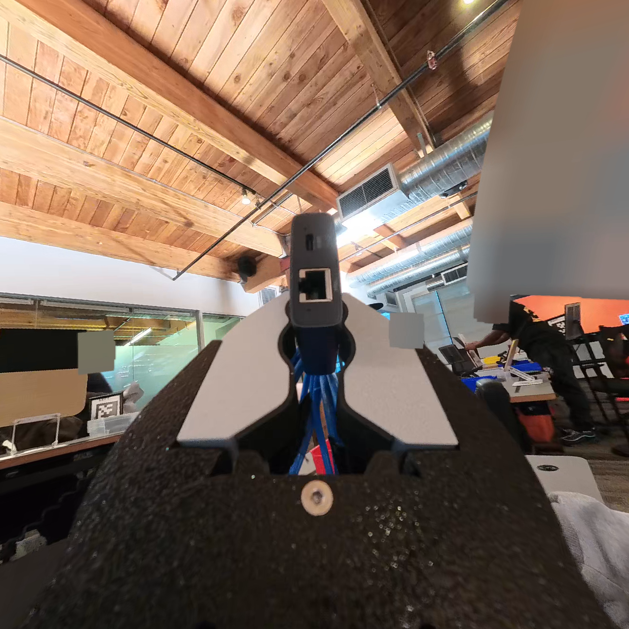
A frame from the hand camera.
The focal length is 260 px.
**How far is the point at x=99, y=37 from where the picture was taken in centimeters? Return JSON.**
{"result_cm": 164}

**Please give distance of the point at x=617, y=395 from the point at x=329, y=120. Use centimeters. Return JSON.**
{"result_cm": 389}

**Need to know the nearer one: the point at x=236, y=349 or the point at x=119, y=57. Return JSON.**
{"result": "point at x=236, y=349"}

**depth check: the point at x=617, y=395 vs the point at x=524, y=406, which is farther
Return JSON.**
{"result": "point at x=617, y=395"}

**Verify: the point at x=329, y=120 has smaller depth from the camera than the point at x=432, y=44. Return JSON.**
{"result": false}

